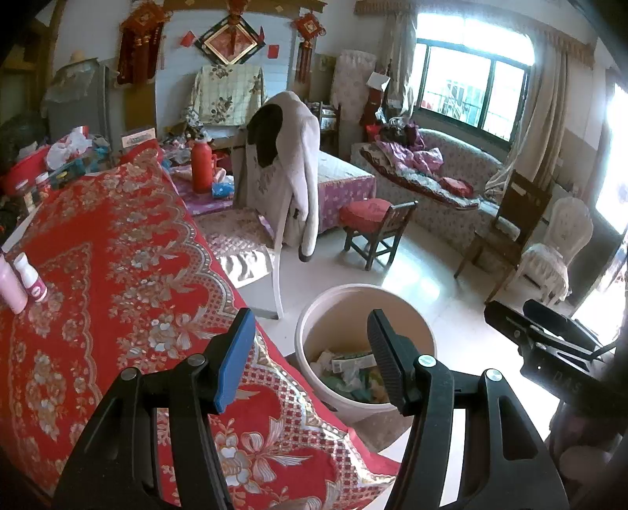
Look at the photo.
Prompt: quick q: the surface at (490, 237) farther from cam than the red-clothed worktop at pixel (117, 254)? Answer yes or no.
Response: Yes.

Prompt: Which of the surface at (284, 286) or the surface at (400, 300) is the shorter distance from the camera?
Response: Of the surface at (284, 286) and the surface at (400, 300), the shallower in depth is the surface at (400, 300).

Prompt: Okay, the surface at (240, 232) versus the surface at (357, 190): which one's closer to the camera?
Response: The surface at (240, 232) and the surface at (357, 190) differ in depth, and the closer of them is the surface at (240, 232).

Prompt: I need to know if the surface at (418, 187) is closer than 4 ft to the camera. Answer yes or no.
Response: No.

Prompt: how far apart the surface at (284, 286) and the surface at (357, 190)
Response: The segment joining the surface at (284, 286) and the surface at (357, 190) has a length of 3.1 ft.

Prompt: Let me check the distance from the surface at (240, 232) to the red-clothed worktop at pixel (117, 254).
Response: Going straight from the surface at (240, 232) to the red-clothed worktop at pixel (117, 254) covers 2.0 ft.

